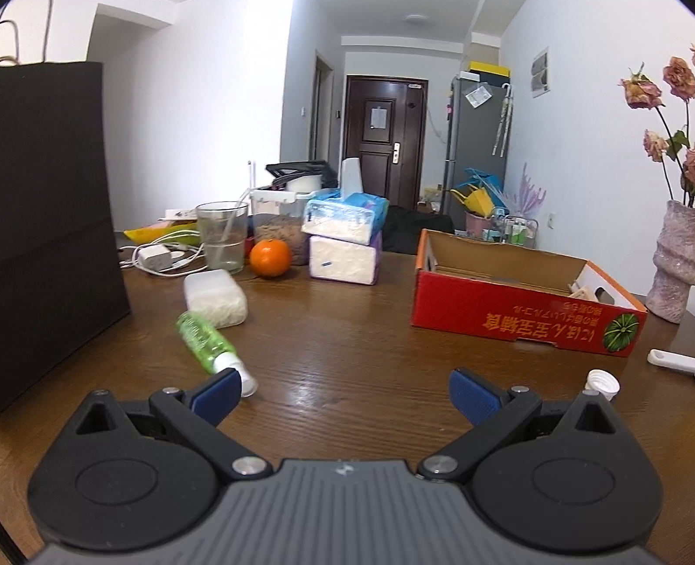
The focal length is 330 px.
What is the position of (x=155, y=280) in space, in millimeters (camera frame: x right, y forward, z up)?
(-304, 455, 5)

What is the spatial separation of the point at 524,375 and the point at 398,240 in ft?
4.991

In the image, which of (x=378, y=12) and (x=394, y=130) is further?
(x=394, y=130)

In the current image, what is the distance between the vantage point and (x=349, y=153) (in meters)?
4.529

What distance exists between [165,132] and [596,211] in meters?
3.489

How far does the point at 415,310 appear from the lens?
14.56 inches

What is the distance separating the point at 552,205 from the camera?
1.642 m

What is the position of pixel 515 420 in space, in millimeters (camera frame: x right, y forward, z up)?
(45, 73, -37)

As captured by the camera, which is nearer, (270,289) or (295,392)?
(295,392)

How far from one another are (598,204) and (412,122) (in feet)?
11.944

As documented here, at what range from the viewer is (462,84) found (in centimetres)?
245.3

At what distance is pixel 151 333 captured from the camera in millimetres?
323

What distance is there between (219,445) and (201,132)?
3.177 metres

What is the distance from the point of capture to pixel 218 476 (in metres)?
0.057

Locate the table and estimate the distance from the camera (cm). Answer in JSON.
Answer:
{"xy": [348, 340], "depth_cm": 34.5}

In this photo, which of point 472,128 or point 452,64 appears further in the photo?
point 452,64

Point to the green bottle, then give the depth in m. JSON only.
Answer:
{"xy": [204, 344], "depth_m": 0.271}

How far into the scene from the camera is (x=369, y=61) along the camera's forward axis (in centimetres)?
390.8

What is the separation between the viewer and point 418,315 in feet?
1.218
